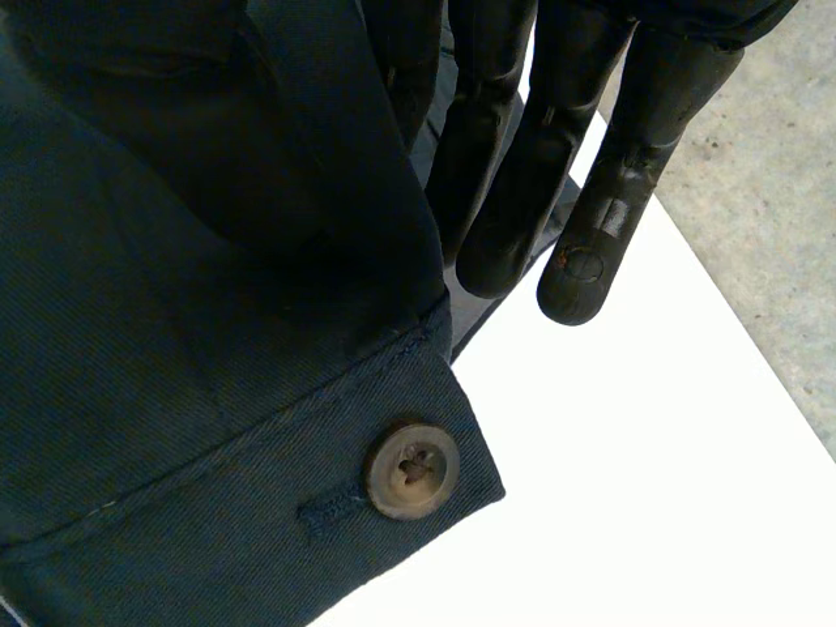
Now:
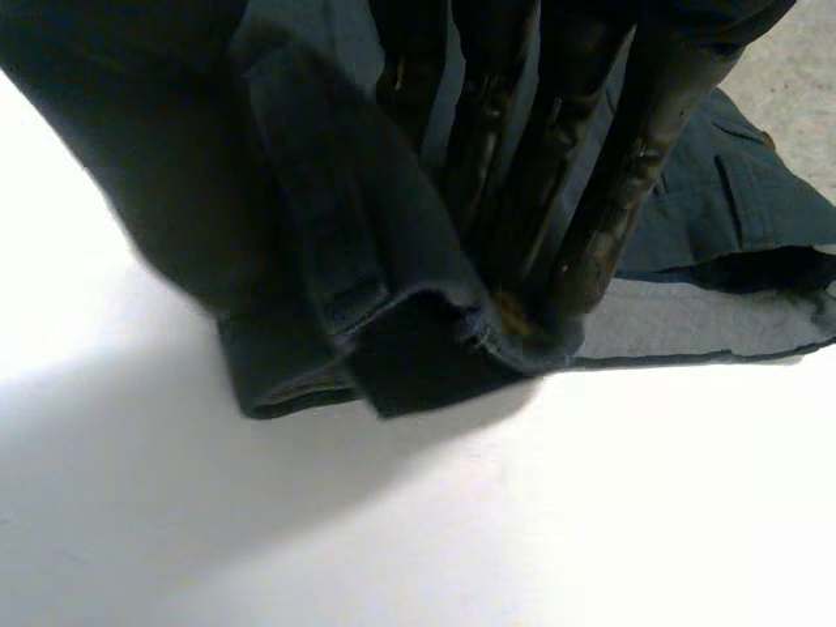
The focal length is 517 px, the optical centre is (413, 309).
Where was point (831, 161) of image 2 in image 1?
[687, 161]
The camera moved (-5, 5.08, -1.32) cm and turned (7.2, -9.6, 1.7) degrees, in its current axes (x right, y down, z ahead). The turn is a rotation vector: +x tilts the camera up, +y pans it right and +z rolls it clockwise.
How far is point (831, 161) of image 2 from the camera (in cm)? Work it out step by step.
Same point in image 1: (687, 161)
Lens distortion: small
Corrected for the turn = (687, 161) rotated by (-7.2, 9.6, -1.7) degrees = (795, 207)
Parallax in y = 207 − 161 = 46 px
Pixels from centre = 207 − 309 = -102 px
Depth = (focal length × move down − pixels from centre × move ahead) / parallax = (517 × 5.08 − (-102) × (-1.32)) / 46 = (2626.36 − 134.64) / 46 = 2491.72 / 46 = 54.2 cm
